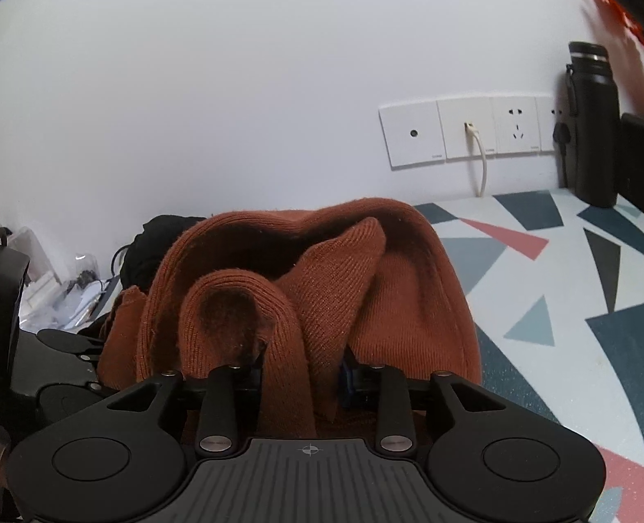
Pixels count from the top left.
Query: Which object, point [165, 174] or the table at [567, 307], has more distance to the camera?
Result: My answer is point [165, 174].
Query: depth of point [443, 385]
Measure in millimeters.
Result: 77 millimeters or so.
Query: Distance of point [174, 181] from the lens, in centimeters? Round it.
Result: I'd say 50 centimeters.
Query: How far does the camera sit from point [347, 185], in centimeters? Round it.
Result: Roughly 47 centimeters.
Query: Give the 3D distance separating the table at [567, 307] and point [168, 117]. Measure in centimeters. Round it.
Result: About 61 centimeters apart.
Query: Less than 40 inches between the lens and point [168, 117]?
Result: yes
